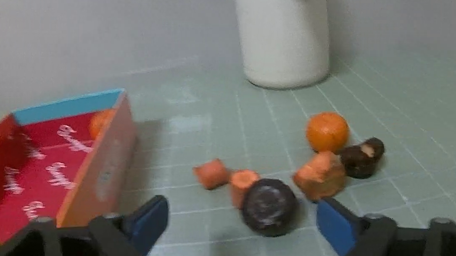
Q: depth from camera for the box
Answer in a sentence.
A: The z-distance from the camera to the box is 30.4 cm.
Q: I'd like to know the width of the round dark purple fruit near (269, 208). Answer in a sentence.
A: The estimated width of the round dark purple fruit near (269, 208) is 3.6 cm.
